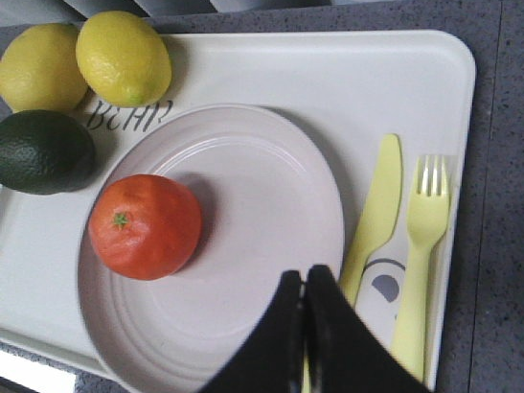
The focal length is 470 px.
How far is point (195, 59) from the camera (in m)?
0.391
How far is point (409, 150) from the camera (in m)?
0.305
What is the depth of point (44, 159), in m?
0.343
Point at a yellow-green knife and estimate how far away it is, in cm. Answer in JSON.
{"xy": [379, 214], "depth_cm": 29.7}
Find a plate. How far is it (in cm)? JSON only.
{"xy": [163, 334], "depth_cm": 32.4}
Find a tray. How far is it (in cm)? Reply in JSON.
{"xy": [354, 87], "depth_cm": 33.4}
